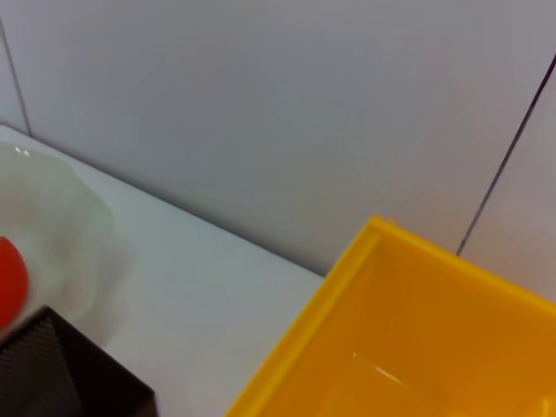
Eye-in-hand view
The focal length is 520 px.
**Less than 10 centimetres between the lens and the point at <472, 70>?**
No.

**Could you estimate how far the point at <249, 65> is from the camera? Round it. Write numbers in words.**
Thirty-five centimetres.

**What is the distance between the camera and the plate at <61, 217>? Round it. Write numbers in words.**
Forty-two centimetres.

**what is distance of the holder at <61, 373> to the camera
Round it. Write numbers in words.**
Twenty-seven centimetres.

**Find the distance between the holder at <61, 373> and the plate at <61, 217>. Round it. Write numbers in words.**
Eighteen centimetres.

**Estimate the extra distance from the camera to the point at <35, 73> compared with the point at <317, 112>. Round it. Write numbers in words.**
Twelve centimetres.

**As seen in the photo, which lies farther from the camera: the point at <114, 59> or the point at <50, 320>?**
The point at <114, 59>.

